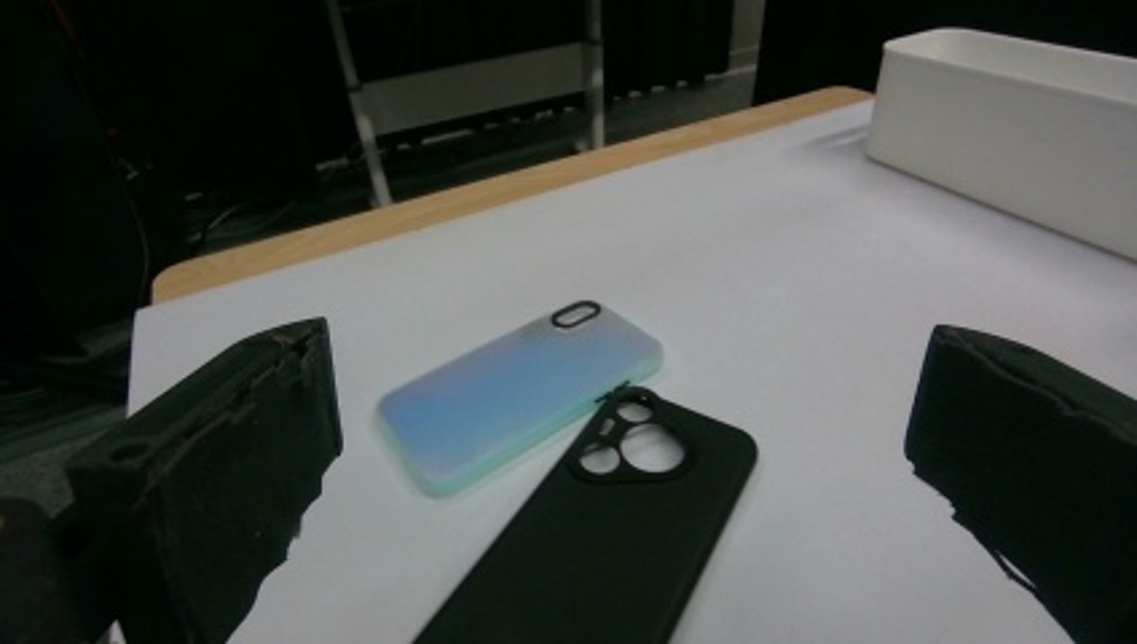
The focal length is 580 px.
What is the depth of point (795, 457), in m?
0.270
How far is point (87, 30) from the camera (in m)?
1.448
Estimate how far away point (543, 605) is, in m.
0.212
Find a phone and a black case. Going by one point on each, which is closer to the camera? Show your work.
Phone: pixel (478, 409), depth ≈ 29.3 cm
Black case: pixel (585, 572), depth ≈ 22.1 cm
Compare the depths: 22.1 < 29.3
Answer: black case
